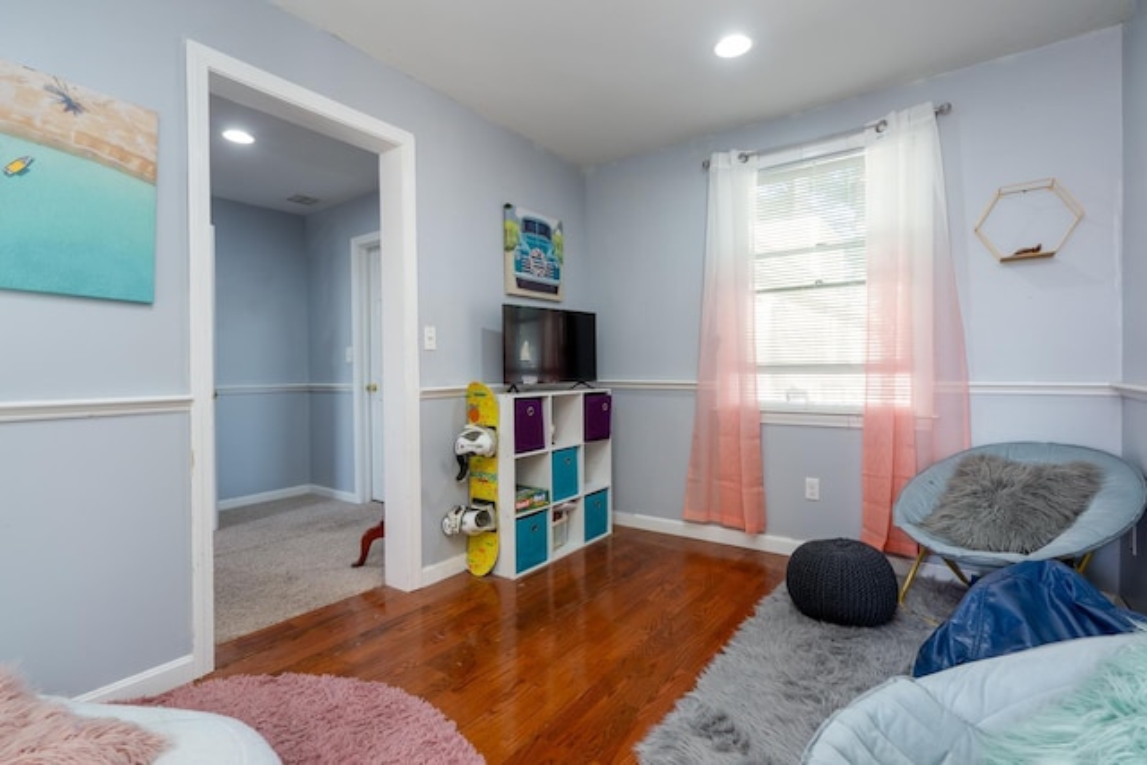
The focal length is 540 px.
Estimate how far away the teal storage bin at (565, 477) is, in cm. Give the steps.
Edges: (565, 448), (565, 498)
Real size ≈ 28.5 cm
Apparent size = 498 − 448 = 50 px
Depth = focal length × real size ÷ apparent size = 540 × 28.5 ÷ 50 = 307.8 cm
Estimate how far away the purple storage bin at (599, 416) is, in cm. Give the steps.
Edges: (597, 392), (597, 441)
Real size ≈ 30.0 cm
Apparent size = 441 − 392 = 49 px
Depth = focal length × real size ÷ apparent size = 540 × 30.0 ÷ 49 = 330.6 cm
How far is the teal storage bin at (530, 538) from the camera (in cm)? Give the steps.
Edges: (531, 513), (531, 569)
Real size ≈ 29.0 cm
Apparent size = 569 − 513 = 56 px
Depth = focal length × real size ÷ apparent size = 540 × 29.0 ÷ 56 = 279.6 cm
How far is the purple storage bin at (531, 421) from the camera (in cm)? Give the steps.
Edges: (528, 397), (530, 451)
Real size ≈ 28.2 cm
Apparent size = √((530 − 528)² + (451 − 397)²) = 54 px
Depth = focal length × real size ÷ apparent size = 540 × 28.2 ÷ 54 = 282.0 cm
